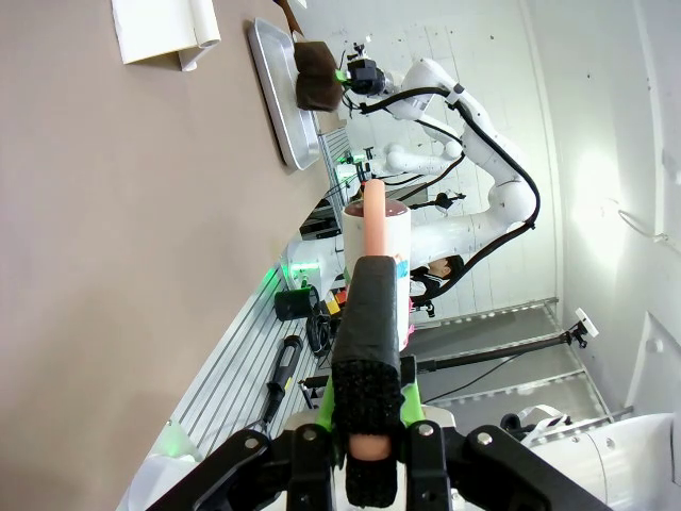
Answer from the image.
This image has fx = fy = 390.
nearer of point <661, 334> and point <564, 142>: Point <661, 334>
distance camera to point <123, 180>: 0.3 metres
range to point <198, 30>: 0.3 metres
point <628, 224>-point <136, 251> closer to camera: Point <136, 251>
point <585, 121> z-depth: 2.6 metres
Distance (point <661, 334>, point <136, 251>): 3.0 metres
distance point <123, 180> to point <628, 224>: 3.1 metres
